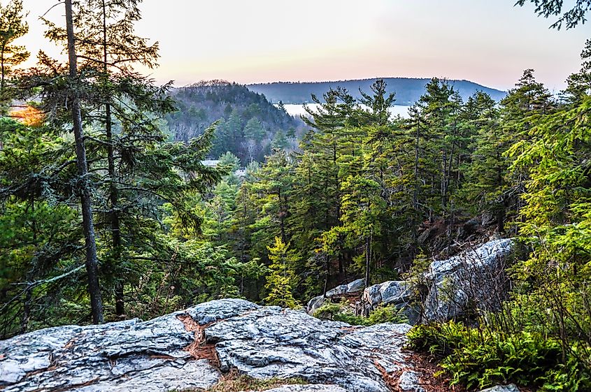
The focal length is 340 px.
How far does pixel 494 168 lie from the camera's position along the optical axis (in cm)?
1562

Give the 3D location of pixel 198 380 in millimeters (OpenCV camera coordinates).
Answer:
(-850, 1614, 2984)

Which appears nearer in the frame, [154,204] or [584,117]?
[584,117]

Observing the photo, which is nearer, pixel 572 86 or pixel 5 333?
pixel 5 333

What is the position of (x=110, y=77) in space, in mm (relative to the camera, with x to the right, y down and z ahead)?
(-3500, -2240, 6473)

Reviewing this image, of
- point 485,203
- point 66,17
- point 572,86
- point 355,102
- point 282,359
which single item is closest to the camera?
point 282,359

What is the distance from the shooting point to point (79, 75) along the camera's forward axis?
18.1 feet

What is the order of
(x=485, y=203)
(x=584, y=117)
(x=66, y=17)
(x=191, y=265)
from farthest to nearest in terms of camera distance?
(x=485, y=203)
(x=191, y=265)
(x=66, y=17)
(x=584, y=117)

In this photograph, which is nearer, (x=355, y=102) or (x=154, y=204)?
(x=154, y=204)

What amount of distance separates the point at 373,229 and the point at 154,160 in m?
10.1

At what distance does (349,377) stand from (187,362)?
1.57 m

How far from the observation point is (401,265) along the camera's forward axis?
18.1m

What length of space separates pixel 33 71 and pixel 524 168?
13663 mm

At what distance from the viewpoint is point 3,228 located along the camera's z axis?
21.4 ft

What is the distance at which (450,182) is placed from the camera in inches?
837

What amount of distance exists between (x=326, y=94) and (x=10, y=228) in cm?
2045

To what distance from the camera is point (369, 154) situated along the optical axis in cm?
1645

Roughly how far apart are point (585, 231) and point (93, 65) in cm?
829

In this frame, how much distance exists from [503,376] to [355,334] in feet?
6.76

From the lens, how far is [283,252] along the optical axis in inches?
633

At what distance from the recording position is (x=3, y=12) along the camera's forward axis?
639 cm

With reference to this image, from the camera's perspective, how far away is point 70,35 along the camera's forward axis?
6.00 m

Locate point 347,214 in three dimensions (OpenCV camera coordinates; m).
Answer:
(2.29, 0.82, 14.91)
